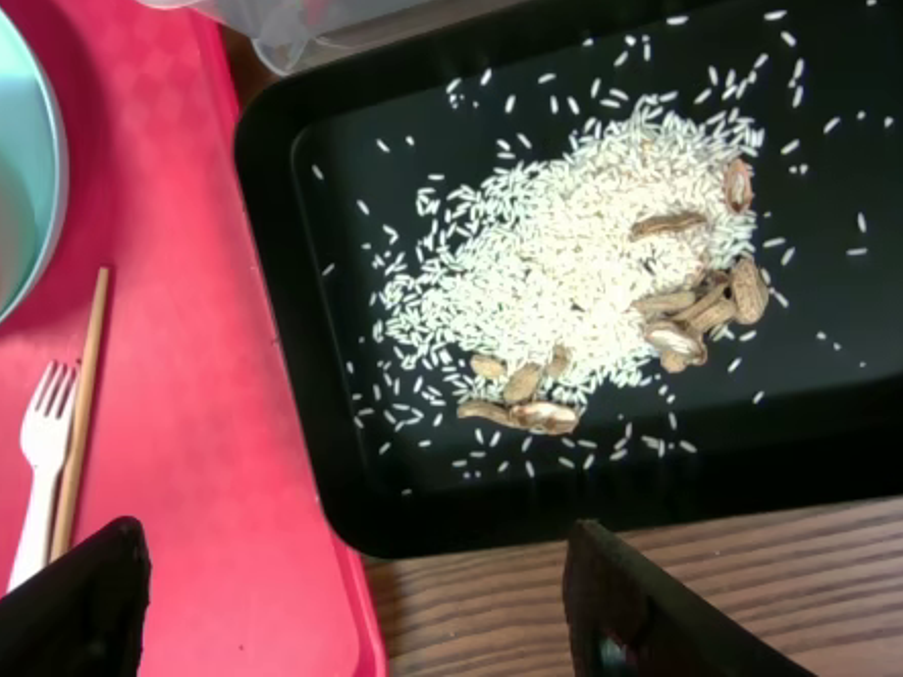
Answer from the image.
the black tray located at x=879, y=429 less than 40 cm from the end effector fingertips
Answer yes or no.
yes
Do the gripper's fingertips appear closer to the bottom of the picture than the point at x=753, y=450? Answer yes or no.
yes
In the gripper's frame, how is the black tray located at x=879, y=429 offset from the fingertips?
right 19.6 cm, then down 7.2 cm, then forward 13.4 cm
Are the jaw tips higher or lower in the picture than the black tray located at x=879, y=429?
lower
